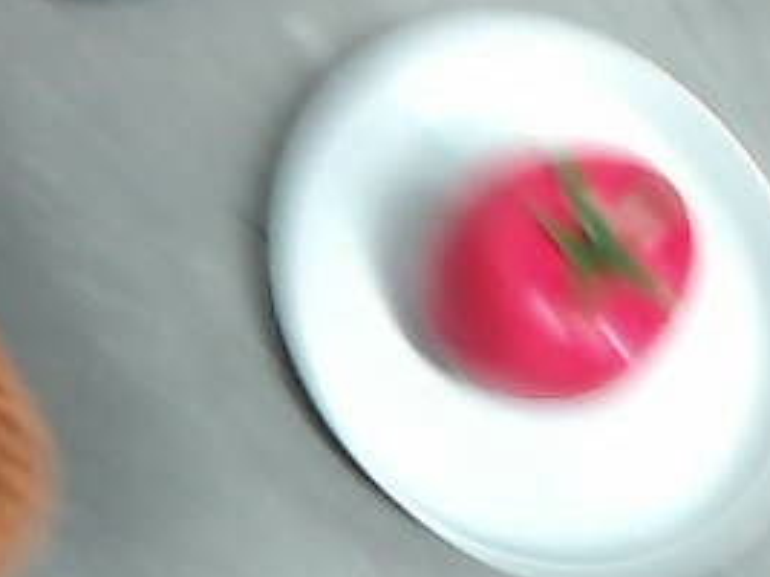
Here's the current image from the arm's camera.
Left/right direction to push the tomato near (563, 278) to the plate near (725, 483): right.
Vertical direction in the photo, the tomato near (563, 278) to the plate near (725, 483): down.
